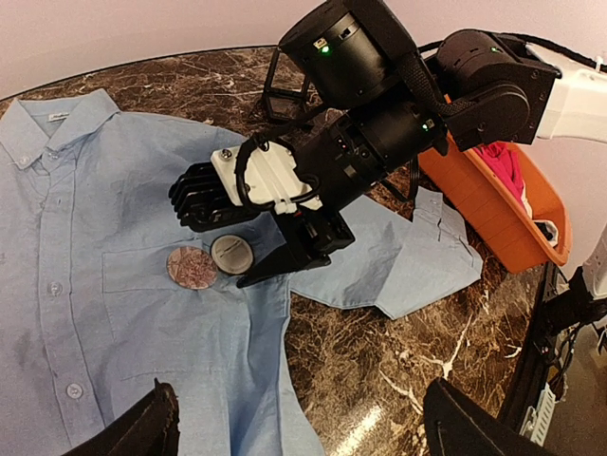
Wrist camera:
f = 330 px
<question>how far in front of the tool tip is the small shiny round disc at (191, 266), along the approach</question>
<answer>around 155 millimeters</answer>
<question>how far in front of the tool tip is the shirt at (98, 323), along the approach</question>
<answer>around 102 millimeters</answer>
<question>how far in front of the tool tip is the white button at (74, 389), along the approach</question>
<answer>around 52 millimeters</answer>
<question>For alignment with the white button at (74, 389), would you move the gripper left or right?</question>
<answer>left</answer>
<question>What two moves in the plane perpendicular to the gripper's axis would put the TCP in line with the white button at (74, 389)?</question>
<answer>left by 163 millimeters and down by 91 millimeters</answer>
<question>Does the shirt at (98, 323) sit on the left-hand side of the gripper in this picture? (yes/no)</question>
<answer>yes</answer>
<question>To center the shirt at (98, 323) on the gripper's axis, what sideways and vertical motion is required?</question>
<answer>left by 156 millimeters and down by 67 millimeters</answer>
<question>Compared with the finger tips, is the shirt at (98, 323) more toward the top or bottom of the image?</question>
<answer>top</answer>
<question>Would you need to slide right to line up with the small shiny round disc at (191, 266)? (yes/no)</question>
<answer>no</answer>
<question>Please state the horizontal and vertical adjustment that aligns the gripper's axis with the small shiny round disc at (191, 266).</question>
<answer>left by 87 millimeters and down by 42 millimeters</answer>
